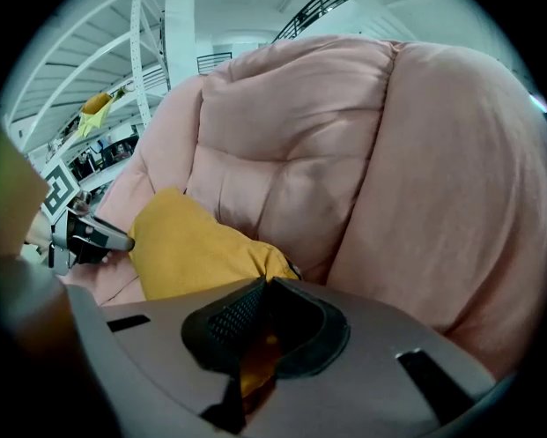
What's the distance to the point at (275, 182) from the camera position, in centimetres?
about 17.8 centimetres
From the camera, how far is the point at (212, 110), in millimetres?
about 192 millimetres
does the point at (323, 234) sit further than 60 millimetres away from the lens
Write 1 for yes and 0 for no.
1
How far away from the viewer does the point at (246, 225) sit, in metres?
about 0.206 metres
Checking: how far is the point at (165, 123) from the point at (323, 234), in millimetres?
about 401 millimetres
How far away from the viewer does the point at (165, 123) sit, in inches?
about 8.5 inches
